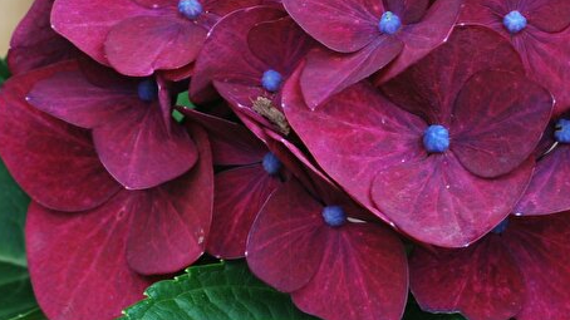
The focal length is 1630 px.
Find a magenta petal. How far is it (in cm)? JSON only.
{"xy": [445, 197], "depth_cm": 27.1}
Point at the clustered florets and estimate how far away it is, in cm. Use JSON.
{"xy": [422, 44], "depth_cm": 26.7}
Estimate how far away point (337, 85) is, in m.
0.27
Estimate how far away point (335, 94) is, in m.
0.27
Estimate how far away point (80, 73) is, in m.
0.30
